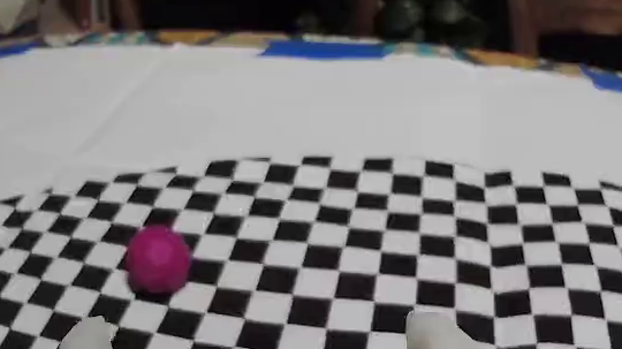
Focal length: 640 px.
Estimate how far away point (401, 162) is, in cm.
41.5
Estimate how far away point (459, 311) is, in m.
0.30
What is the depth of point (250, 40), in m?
0.60
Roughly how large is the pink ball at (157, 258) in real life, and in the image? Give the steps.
Physical span ≈ 3.6 cm
Edges: (157, 225), (157, 296)
Apparent span = 296 - 225 = 71 px
